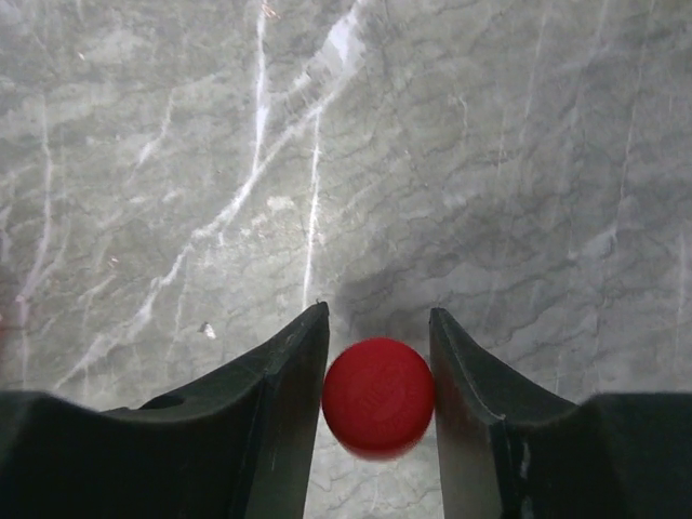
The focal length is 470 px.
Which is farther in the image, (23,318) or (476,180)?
(23,318)

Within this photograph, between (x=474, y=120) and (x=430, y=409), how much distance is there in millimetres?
89

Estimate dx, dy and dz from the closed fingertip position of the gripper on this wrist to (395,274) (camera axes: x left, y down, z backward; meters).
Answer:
(-0.007, -0.013, -0.010)

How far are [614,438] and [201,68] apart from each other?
0.16 metres

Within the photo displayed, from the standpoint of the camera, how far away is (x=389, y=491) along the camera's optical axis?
0.17m

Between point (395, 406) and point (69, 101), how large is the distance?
151 mm

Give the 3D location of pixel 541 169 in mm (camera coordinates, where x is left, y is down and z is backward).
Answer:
(-62, -29, -143)

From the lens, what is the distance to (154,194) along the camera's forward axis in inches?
6.75

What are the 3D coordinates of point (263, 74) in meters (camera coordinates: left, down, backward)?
(0.027, -0.061, -0.156)

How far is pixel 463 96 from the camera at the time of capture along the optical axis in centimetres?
14.5

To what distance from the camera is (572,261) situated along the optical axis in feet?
0.48

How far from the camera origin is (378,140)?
152mm

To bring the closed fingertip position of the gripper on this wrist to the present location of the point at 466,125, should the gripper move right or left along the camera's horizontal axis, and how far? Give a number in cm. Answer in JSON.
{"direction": "right", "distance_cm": 2.8}

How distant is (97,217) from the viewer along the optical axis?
177 mm

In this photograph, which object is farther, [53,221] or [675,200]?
[53,221]

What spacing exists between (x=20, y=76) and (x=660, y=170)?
21.7cm

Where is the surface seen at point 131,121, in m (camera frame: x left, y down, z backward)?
(0.073, -0.047, -0.168)

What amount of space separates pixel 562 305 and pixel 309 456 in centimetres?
9.2

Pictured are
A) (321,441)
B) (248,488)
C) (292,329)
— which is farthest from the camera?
(321,441)

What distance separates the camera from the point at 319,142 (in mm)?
156

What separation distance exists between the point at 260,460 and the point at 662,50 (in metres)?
0.15

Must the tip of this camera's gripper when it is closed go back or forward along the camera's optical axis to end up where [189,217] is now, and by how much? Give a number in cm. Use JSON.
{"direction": "forward", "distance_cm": 2.1}

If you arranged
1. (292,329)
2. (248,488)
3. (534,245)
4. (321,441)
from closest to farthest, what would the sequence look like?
(248,488), (292,329), (534,245), (321,441)

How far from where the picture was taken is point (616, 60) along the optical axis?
0.13m

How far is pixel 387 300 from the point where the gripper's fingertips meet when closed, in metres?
0.01

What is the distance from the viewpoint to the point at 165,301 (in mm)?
178

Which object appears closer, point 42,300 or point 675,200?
point 675,200
